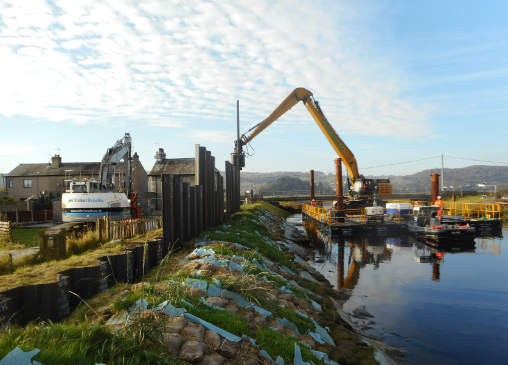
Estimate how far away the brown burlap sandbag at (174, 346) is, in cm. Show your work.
Endpoints: (174, 333), (174, 357)
Physical size ≈ 26.3 cm
Size in the image = 357 - 333 = 24 px
Focal length ≈ 340 px
Distance = focal length × physical size / size in the image = 340 × 26.3 / 24 = 372.6 cm
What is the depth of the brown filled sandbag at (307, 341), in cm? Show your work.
Endpoints: (298, 336), (315, 348)
Physical size ≈ 34.4 cm
Size in the image = √((315 - 298)² + (348 - 336)²) = 21 px
Distance = focal length × physical size / size in the image = 340 × 34.4 / 21 = 557.0 cm
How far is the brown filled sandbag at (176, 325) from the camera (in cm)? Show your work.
Endpoints: (165, 322), (187, 322)
Physical size ≈ 25.5 cm
Size in the image = 187 - 165 = 22 px
Distance = focal length × physical size / size in the image = 340 × 25.5 / 22 = 394.1 cm
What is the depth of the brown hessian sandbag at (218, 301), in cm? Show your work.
Endpoints: (207, 297), (226, 304)
Physical size ≈ 31.7 cm
Size in the image = √((226 - 207)² + (304 - 297)²) = 20 px
Distance = focal length × physical size / size in the image = 340 × 31.7 / 20 = 538.9 cm
